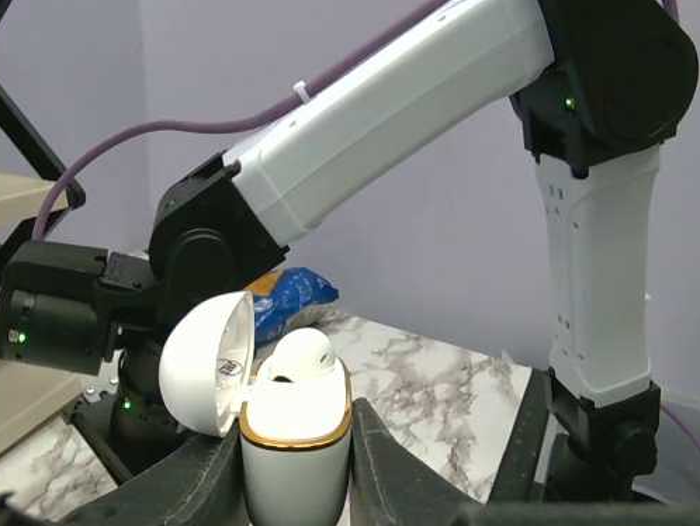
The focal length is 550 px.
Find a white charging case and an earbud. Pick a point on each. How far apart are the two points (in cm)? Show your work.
White charging case: at (295, 422), depth ~ 11.1 cm
Earbud: at (301, 356), depth ~ 13.2 cm
Difference across the image ~ 1.3 cm
Depth difference = 13.2 - 11.1 = 2.1 cm
Distance = sqrt(difference across the image**2 + depth difference**2) = sqrt(1.3**2 + 2.1**2) = 2.5 cm
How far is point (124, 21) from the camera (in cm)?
83.7
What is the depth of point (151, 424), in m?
0.357
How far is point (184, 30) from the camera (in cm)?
83.7
